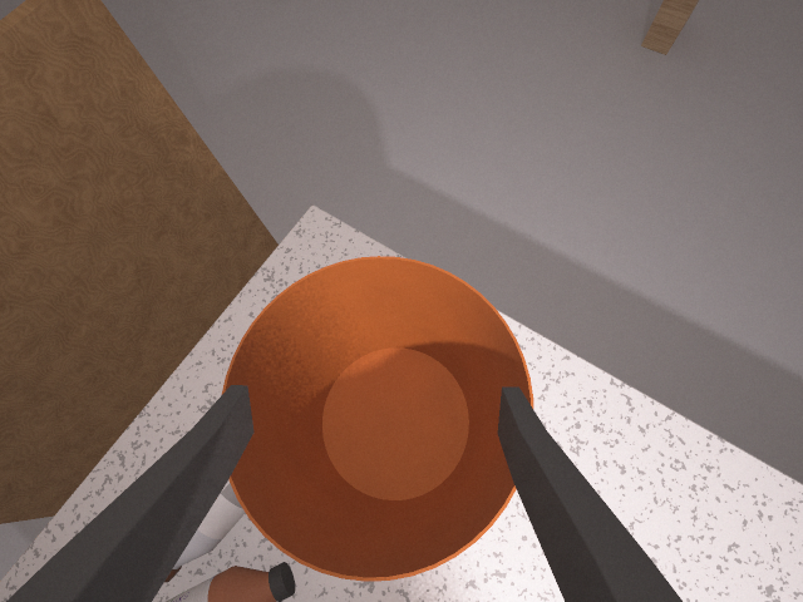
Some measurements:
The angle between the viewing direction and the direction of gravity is 21 degrees.
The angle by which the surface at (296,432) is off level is 78 degrees.
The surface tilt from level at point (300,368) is 79 degrees.
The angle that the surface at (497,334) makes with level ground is 86 degrees.
